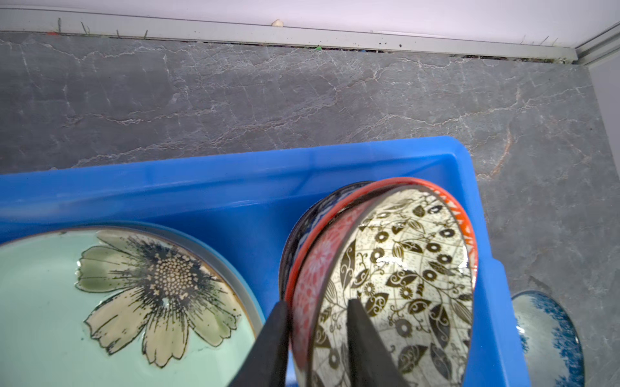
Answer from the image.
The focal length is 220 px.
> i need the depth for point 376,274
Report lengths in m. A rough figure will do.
Maybe 0.15 m.
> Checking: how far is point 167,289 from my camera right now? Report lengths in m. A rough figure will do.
Depth: 0.14 m.
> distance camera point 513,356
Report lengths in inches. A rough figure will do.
Around 5 in.
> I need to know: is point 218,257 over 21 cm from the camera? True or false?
false
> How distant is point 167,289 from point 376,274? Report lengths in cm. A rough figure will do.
Roughly 14 cm.
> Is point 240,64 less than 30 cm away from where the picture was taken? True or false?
true
